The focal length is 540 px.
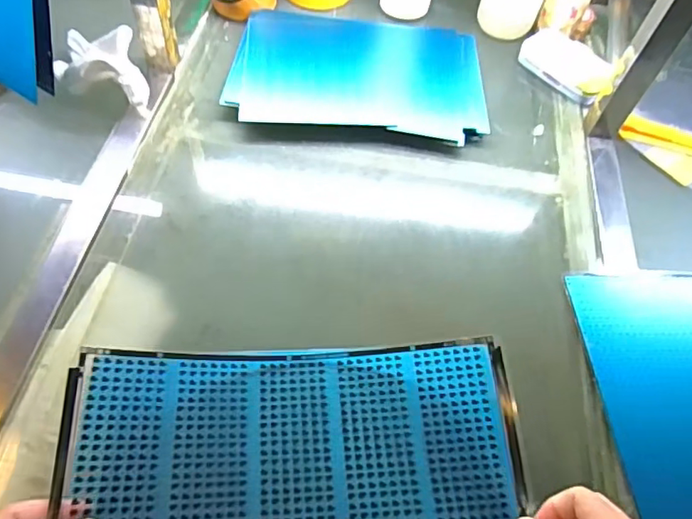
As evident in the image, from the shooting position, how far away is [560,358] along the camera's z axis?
1.546 ft

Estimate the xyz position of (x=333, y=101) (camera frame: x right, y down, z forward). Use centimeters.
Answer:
(-1.4, -17.6, 58.6)

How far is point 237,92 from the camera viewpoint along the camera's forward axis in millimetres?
567

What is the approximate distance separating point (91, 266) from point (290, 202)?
0.625ft

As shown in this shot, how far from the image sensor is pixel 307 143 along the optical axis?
0.565 metres

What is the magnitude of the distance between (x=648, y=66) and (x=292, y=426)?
46.7 centimetres

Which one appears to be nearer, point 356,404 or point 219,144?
point 356,404

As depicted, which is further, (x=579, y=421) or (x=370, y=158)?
(x=370, y=158)

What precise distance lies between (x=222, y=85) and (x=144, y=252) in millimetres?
218

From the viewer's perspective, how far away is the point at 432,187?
1.801 ft

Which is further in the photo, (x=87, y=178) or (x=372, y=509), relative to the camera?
(x=87, y=178)

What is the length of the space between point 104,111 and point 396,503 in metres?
0.476

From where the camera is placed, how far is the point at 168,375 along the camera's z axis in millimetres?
405

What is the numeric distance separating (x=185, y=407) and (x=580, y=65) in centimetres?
55.7

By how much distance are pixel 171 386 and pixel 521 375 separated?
0.290m

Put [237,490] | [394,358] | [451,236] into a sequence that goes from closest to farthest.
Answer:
1. [237,490]
2. [394,358]
3. [451,236]

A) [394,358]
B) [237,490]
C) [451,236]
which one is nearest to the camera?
[237,490]

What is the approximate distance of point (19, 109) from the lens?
0.549 m

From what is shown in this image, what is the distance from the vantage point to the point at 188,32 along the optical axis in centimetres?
64.1

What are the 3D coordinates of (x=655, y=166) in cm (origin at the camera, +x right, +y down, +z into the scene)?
(33.9, -10.4, 60.1)

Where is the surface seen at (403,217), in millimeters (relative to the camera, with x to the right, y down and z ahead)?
(55, -43, 527)

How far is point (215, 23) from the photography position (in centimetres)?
66.0

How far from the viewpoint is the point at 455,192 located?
0.551 m
